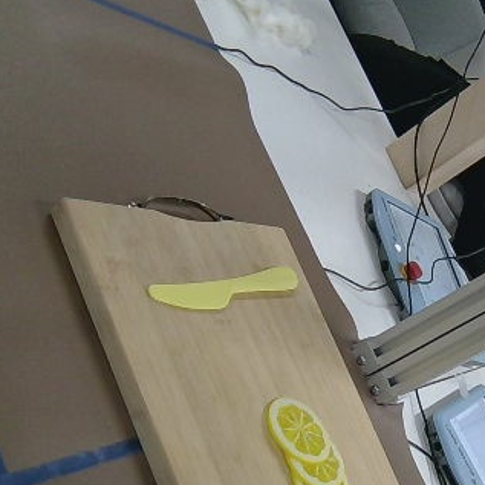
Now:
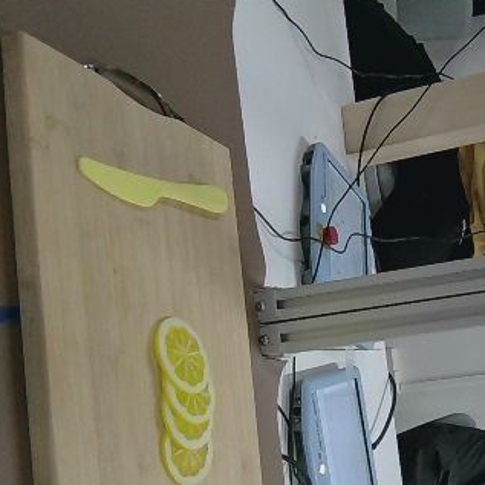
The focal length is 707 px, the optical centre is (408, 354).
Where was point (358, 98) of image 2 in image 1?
[399, 133]
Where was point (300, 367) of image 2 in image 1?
[427, 404]
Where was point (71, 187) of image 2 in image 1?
[148, 315]
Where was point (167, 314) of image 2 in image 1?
[272, 397]
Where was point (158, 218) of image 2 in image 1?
[236, 313]
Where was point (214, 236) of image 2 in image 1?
[295, 311]
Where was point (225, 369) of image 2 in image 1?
[345, 429]
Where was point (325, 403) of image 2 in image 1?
[462, 429]
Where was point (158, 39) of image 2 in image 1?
[187, 156]
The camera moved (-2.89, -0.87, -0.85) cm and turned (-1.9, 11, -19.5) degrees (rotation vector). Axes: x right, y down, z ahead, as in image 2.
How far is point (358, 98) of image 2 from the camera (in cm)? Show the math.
In image 1: (399, 133)
Lens distortion: small
Without the rotation = (399, 133) rotated by (1.9, -11, 19.5) degrees = (344, 92)
Parallax in x = 344 - 358 = -14 px
Pixels from centre = 344 - 408 = -64 px
Depth = (focal length * move right - pixels from centre * move ahead) / parallax = (707 * (-2.89) - (-64) * (-0.85)) / (-14) = (-2043.23 - 54.4) / (-14) = -2097.63 / (-14) = 149.8 cm
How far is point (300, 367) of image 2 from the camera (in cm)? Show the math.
In image 1: (427, 404)
Lens distortion: small
Without the rotation = (427, 404) rotated by (1.9, -11, 19.5) degrees = (279, 362)
Parallax in x = 279 - 300 = -21 px
Pixels from centre = 279 - 408 = -129 px
Depth = (focal length * move right - pixels from centre * move ahead) / parallax = (707 * (-2.89) - (-129) * (-0.85)) / (-21) = (-2043.23 - 109.65) / (-21) = -2152.88 / (-21) = 102.5 cm
